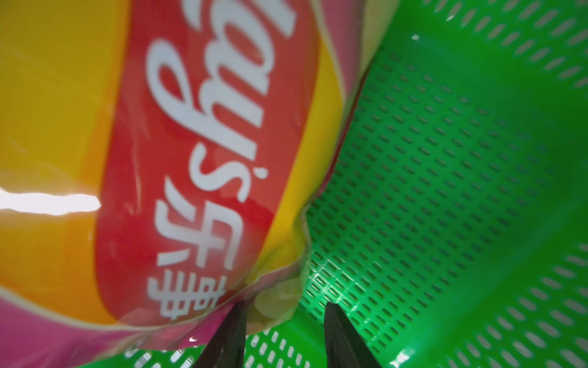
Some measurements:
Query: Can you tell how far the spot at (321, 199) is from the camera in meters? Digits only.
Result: 0.150
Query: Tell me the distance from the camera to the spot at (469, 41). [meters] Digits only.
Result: 0.111
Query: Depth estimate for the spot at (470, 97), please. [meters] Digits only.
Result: 0.121
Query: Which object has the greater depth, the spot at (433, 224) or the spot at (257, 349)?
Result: spot at (257, 349)
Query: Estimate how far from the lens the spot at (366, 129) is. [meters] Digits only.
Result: 0.138
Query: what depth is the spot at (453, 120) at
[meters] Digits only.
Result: 0.125
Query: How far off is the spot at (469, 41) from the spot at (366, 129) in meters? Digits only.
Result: 0.064
